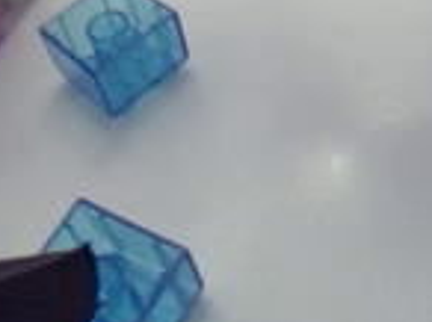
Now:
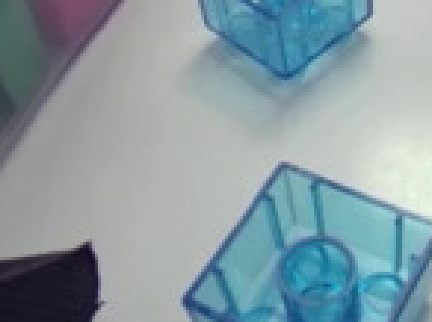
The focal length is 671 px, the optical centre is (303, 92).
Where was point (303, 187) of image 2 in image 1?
[93, 218]
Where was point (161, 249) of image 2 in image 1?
hidden
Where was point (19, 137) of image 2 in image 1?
out of view
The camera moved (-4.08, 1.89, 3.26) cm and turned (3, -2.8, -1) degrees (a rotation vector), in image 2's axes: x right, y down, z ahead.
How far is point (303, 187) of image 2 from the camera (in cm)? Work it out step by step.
In image 1: (93, 218)
Lens distortion: too large to triangulate
Depth: about 11.4 cm
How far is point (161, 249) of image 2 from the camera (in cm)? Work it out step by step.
In image 1: hidden, so can't triangulate
Depth: about 13.3 cm
